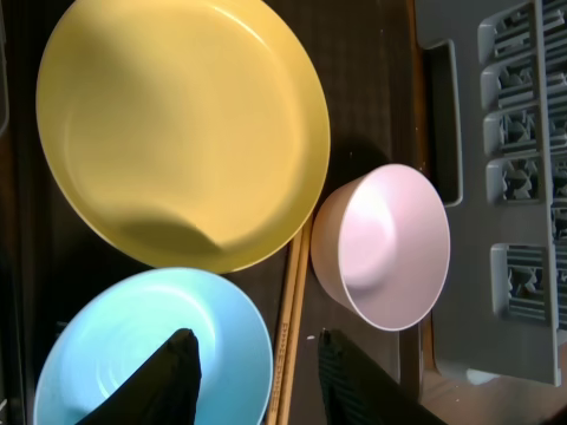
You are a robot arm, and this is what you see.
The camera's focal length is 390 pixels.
<question>Which is further off, point 125,281 or point 308,188? Tell me briefly.</question>
<answer>It would be point 308,188.</answer>
<question>How far away does point 216,71 sit from the point where this was shot? Tell me briefly.</question>
<answer>251 millimetres.</answer>
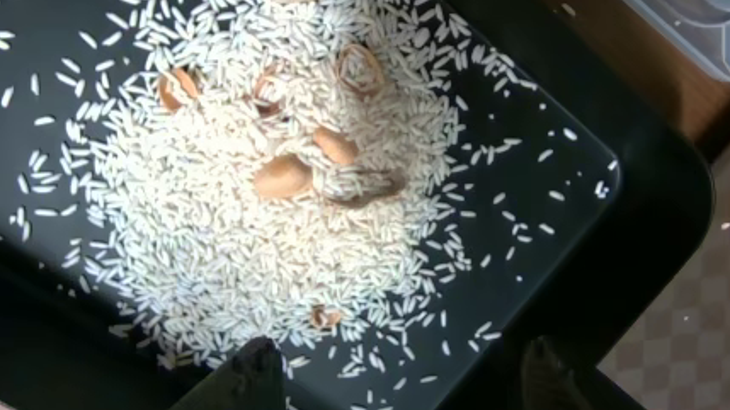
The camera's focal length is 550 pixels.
<question>How far away does point 434,106 sit from the point where this was shot? Tell me briefly.</question>
<answer>192 millimetres.</answer>
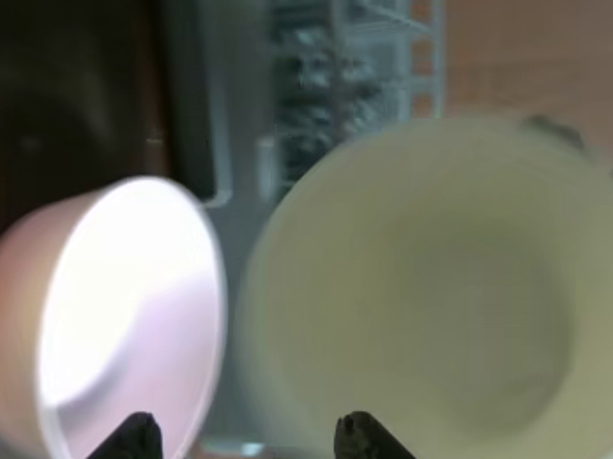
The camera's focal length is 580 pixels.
<question>How far away does point 129,45 sit from the point where this was shot? Tell me briefly.</question>
<answer>272 millimetres.</answer>
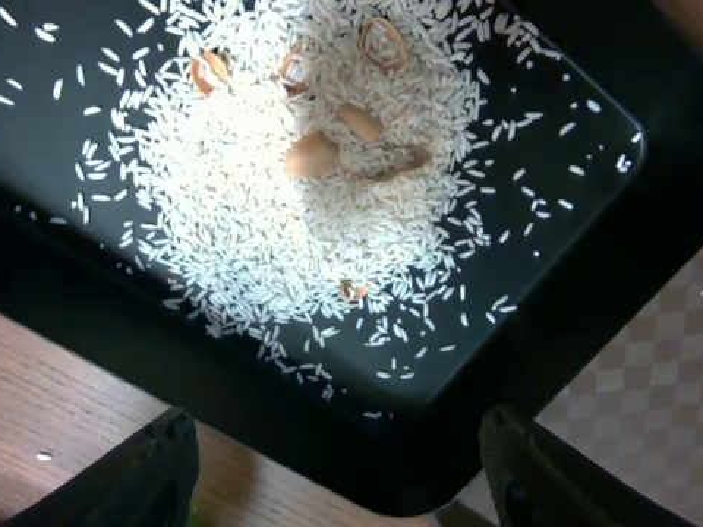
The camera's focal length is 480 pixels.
<question>How far away does point 160,475 sit from the point where this was shot? Tell me briefly.</question>
<answer>77 millimetres.</answer>
